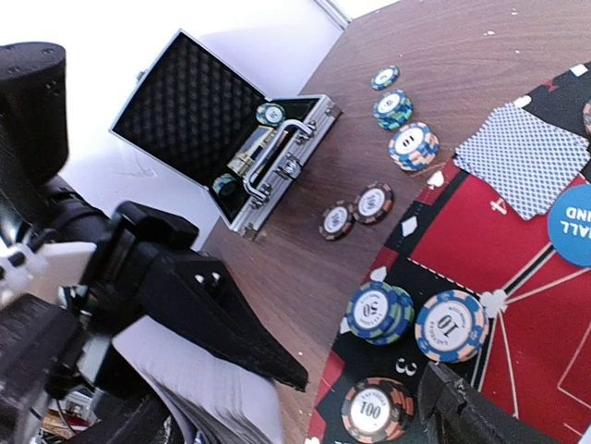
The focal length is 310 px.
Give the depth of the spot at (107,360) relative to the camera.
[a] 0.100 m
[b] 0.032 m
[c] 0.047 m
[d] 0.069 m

[a] 0.100 m

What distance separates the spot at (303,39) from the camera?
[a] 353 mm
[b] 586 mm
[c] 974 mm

[b] 586 mm

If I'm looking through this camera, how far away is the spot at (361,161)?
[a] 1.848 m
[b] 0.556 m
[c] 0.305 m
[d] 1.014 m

[c] 0.305 m

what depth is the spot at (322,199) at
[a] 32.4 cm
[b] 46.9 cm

[a] 32.4 cm

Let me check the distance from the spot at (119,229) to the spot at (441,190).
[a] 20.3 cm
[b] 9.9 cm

[a] 20.3 cm

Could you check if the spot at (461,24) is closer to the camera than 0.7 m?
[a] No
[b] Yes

[b] Yes

